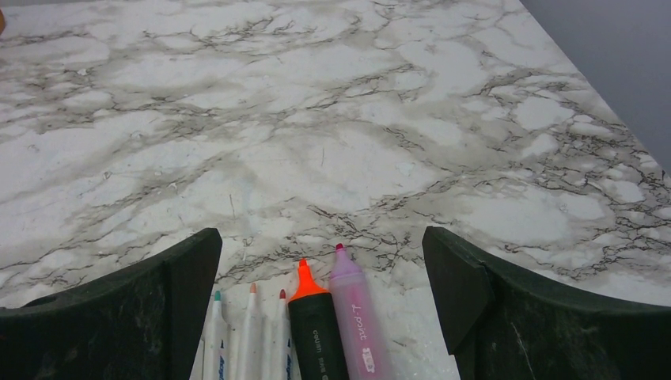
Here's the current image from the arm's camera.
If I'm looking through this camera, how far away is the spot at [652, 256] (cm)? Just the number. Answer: 24.1
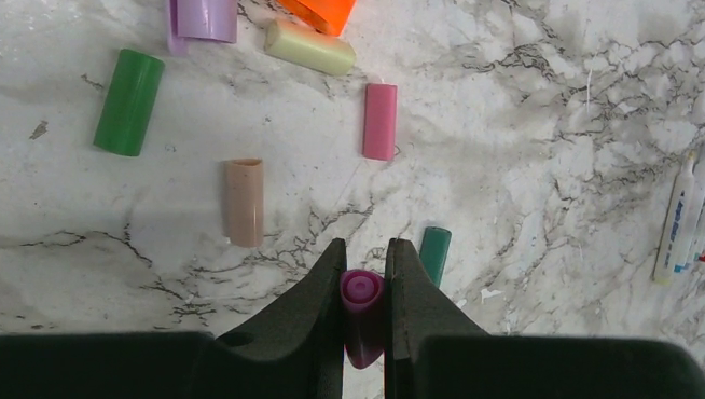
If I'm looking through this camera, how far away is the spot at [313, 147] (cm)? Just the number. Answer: 18.5
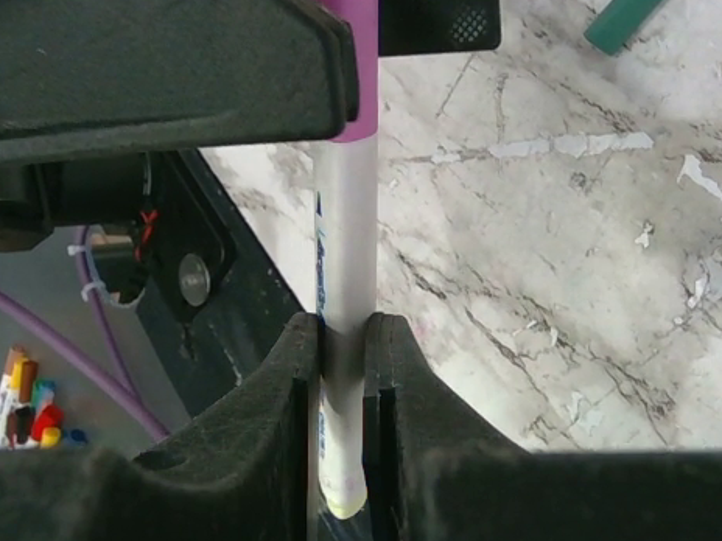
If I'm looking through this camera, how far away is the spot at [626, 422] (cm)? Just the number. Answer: 23.4
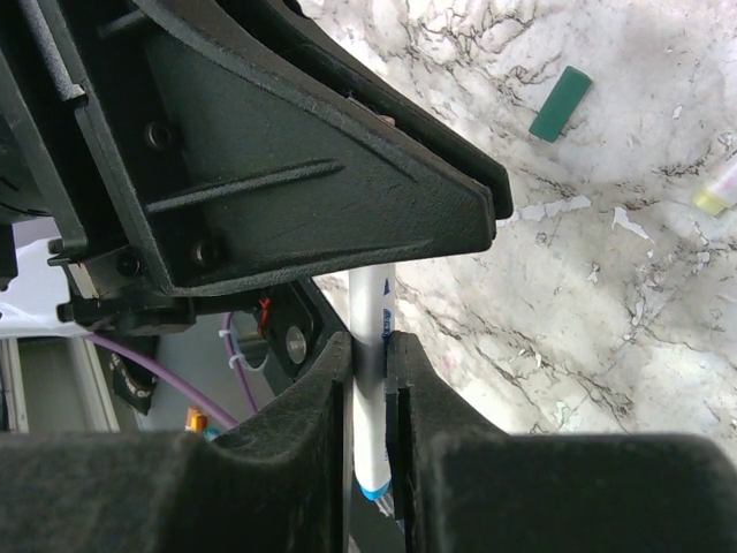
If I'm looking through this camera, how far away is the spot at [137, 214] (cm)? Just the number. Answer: 12.1
